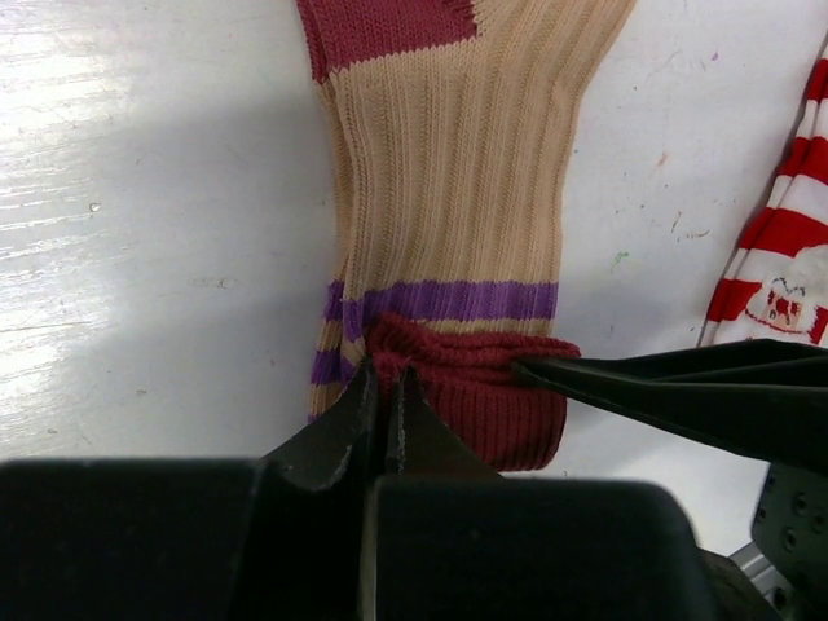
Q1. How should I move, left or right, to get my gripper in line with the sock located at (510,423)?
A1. right

